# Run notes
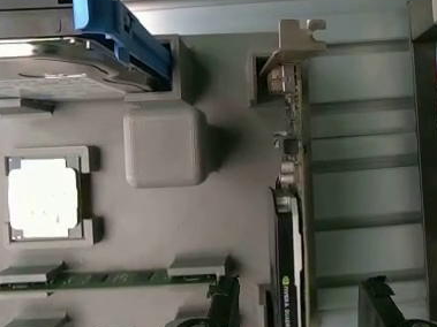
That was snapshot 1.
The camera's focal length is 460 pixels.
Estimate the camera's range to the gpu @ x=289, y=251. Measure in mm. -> 227 millimeters.
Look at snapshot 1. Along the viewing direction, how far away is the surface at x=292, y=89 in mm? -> 221 millimeters.
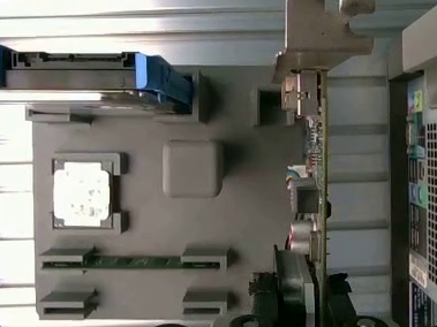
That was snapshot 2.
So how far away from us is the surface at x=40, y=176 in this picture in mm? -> 385 millimeters.
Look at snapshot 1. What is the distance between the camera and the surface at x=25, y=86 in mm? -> 237 millimeters.
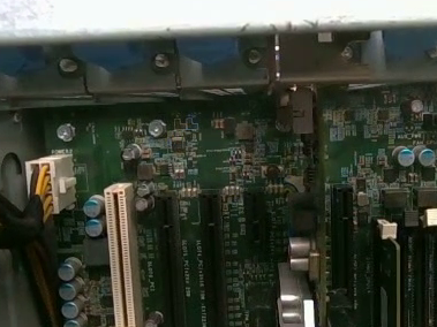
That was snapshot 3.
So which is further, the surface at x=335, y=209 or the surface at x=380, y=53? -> The surface at x=335, y=209.
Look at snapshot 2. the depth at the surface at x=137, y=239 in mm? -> 382 millimeters.
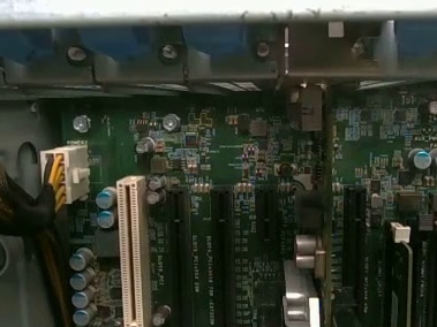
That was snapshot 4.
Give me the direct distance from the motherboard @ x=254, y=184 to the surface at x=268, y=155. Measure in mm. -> 15 millimeters.
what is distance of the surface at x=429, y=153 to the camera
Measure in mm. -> 197 millimeters.
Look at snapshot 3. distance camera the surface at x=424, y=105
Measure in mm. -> 200 millimeters.
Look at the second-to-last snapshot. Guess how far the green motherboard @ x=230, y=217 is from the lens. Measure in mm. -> 216 millimeters.
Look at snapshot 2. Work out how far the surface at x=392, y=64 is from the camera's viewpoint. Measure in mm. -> 330 millimeters.
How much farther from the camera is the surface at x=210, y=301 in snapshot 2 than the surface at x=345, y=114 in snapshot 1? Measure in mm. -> 56 millimeters.
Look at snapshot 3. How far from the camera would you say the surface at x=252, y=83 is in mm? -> 103 millimeters.
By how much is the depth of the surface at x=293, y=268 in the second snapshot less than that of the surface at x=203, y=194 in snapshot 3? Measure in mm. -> 66 millimeters.
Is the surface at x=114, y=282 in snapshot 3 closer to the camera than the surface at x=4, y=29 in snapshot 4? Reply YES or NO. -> NO.
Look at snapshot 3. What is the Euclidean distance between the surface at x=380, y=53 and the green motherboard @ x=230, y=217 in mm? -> 132 millimeters.
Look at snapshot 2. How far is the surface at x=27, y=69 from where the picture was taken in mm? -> 229 millimeters.
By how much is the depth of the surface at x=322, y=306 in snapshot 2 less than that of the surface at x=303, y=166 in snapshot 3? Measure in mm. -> 78 millimeters.
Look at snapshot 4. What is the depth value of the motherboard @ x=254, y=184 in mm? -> 212 millimeters.
